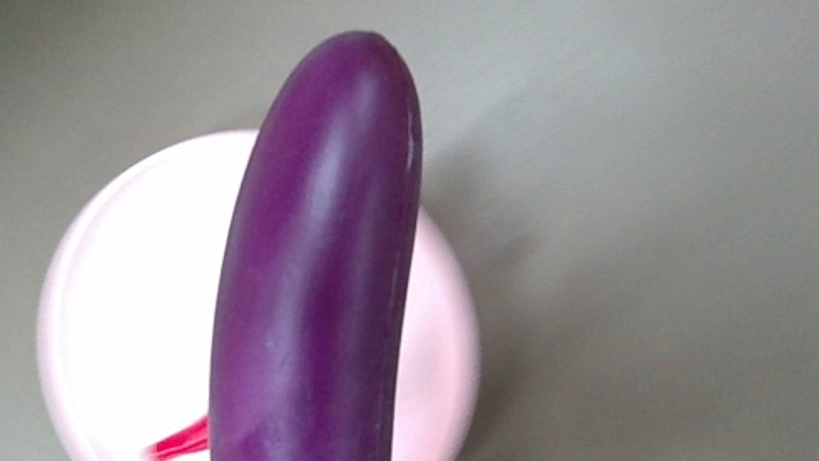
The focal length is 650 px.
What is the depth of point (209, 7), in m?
0.29
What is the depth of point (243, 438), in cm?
11.8
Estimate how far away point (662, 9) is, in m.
0.26
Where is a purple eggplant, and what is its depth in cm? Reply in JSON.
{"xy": [313, 284], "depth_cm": 11.1}
